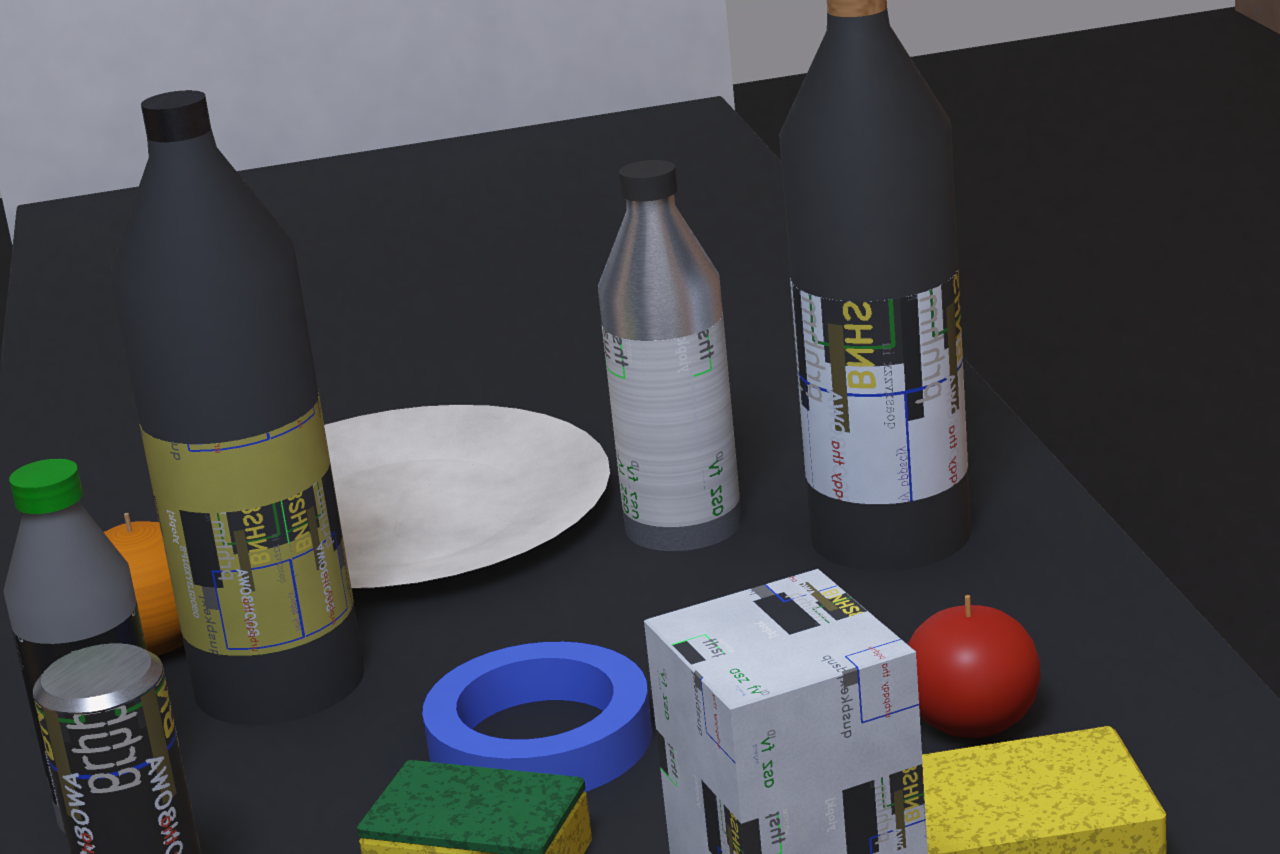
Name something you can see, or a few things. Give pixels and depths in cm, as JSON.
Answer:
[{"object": "bottle", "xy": [667, 372], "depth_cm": 128.4}]

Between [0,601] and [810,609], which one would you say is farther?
[0,601]

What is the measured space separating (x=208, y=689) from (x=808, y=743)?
19.32 inches

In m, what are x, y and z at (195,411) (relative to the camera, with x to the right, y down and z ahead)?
(-0.209, -0.007, 1.129)

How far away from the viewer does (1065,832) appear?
0.980 metres

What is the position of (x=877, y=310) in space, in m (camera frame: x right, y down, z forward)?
(0.121, -0.059, 1.221)

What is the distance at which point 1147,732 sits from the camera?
3.644ft

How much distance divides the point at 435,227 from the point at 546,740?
2.738ft

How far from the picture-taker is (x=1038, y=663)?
3.642 ft

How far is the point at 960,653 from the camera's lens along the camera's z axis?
1092 mm

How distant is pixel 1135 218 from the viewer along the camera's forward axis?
14.587ft

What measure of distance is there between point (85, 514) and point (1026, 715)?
447 millimetres

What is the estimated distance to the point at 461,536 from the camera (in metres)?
1.362

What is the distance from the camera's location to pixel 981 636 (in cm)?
109.5

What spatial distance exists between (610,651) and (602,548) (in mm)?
164

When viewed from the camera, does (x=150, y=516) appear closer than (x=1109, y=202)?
Yes

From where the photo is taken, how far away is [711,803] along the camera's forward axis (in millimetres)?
819
